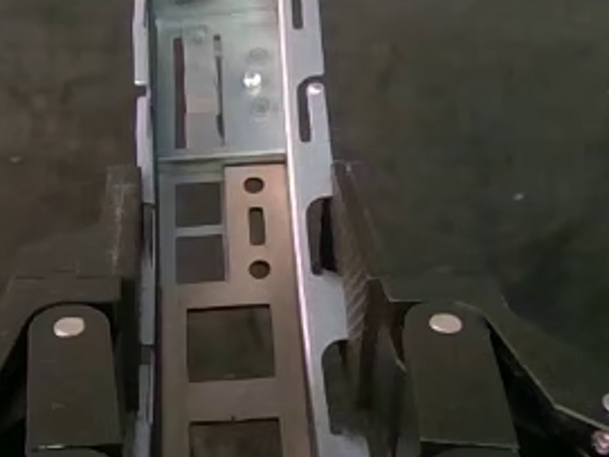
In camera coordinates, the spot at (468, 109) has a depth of 29.1 cm.
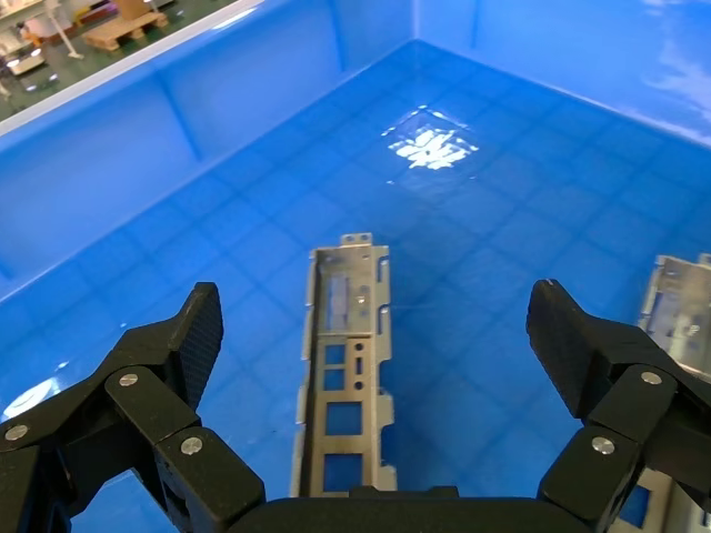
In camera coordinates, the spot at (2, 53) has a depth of 343.0 cm.
